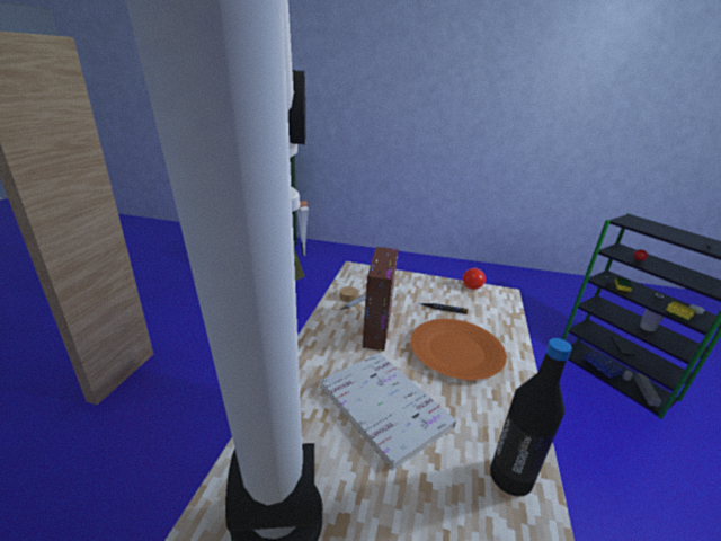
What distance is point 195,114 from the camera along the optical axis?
213 millimetres

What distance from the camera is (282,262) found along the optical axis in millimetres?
301

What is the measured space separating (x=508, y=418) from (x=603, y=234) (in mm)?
1652

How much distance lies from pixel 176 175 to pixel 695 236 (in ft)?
7.327

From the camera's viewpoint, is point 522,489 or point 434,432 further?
point 434,432

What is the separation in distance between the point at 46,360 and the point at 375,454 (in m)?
2.103

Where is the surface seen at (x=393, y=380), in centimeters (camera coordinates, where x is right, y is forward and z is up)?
(7.5, 87.2, -24.6)

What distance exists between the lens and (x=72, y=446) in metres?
1.590

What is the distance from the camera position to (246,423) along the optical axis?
399 millimetres

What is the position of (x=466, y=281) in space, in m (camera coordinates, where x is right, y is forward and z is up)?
(0.347, 1.268, -0.035)

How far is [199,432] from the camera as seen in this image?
1.684m

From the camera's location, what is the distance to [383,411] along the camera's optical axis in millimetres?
792

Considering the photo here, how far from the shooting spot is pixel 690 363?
1.734m

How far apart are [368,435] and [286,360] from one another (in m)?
0.451

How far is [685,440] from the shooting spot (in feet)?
5.857

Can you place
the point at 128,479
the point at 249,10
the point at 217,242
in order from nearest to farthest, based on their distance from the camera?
the point at 249,10 → the point at 217,242 → the point at 128,479

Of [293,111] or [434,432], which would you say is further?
[434,432]
